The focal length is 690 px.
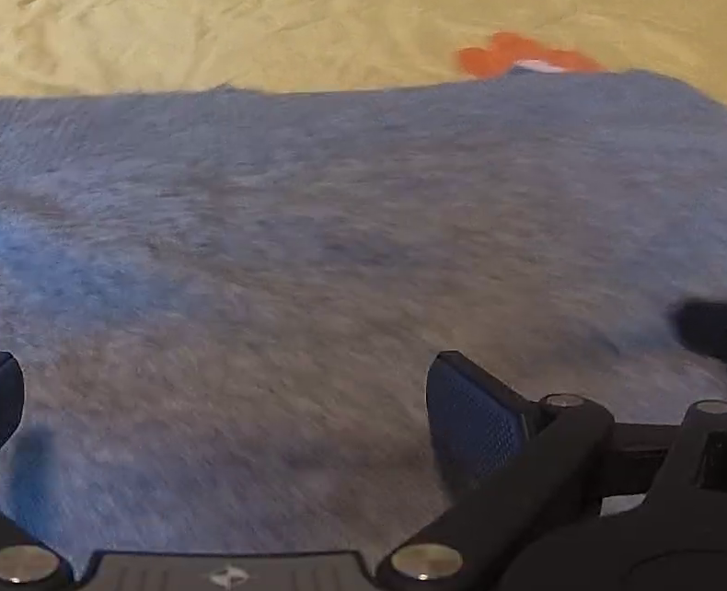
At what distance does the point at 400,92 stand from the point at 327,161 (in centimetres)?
7.4

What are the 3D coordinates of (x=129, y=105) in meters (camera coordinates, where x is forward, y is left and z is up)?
(0.263, 0.095, 0.077)

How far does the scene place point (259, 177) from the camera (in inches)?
9.35

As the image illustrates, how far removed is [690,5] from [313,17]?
367 mm

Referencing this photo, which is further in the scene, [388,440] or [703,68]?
[703,68]

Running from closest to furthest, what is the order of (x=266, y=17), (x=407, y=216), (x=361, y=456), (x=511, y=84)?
(x=361, y=456)
(x=407, y=216)
(x=511, y=84)
(x=266, y=17)

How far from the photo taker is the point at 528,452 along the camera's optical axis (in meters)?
0.090

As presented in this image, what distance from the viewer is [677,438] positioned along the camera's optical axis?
0.302 feet

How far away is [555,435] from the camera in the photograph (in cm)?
9.5

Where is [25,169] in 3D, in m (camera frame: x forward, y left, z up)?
(0.219, 0.119, 0.043)

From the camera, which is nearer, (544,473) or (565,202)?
(544,473)

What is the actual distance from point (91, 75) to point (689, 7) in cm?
50.1

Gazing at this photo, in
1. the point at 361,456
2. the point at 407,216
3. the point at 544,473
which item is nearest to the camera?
the point at 544,473

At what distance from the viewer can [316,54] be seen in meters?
0.354

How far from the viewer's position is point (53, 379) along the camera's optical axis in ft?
0.552

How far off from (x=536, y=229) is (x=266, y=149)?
10.4 centimetres

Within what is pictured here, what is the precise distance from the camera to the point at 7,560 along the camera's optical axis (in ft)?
0.195

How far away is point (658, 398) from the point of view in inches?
7.60

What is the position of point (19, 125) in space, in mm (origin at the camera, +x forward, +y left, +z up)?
(239, 133, 65)

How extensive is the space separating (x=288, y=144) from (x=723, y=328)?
172 millimetres

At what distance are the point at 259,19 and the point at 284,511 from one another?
1.013ft

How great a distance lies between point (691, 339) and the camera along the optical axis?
0.206 m

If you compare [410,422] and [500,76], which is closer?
[410,422]
